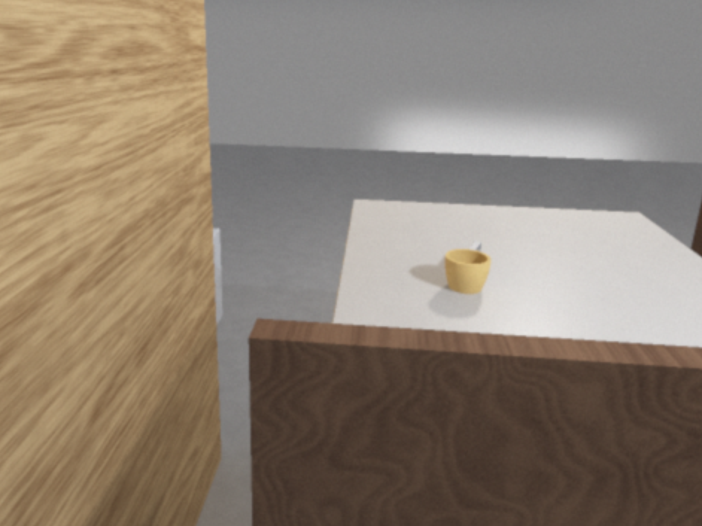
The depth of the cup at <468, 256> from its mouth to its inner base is 1.6 in.
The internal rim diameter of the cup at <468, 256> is 2.1 in.
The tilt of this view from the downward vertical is 68 deg.
